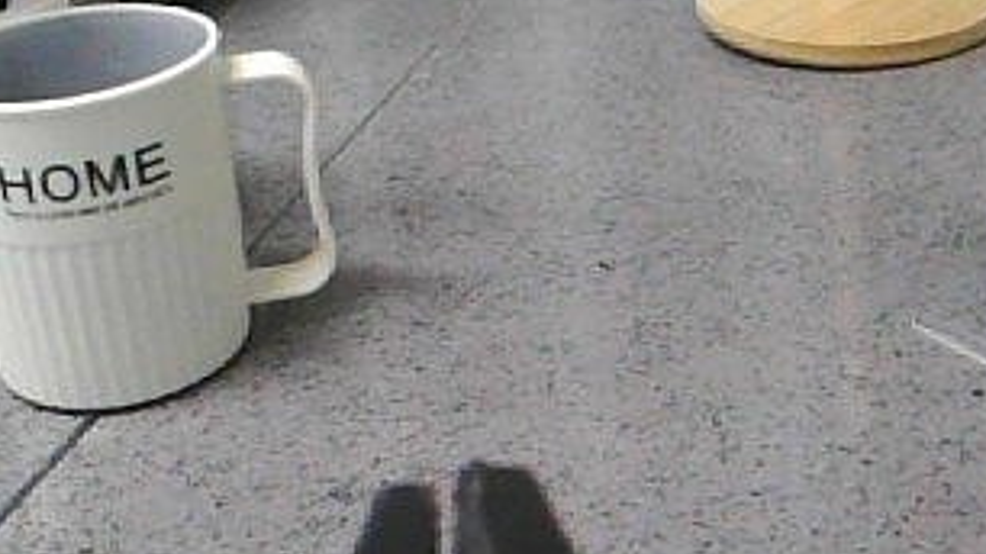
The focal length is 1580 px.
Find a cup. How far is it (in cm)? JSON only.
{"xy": [78, 120], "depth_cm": 41.2}
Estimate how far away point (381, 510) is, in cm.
10.5
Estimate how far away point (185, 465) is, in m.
0.425
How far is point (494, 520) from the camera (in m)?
0.104
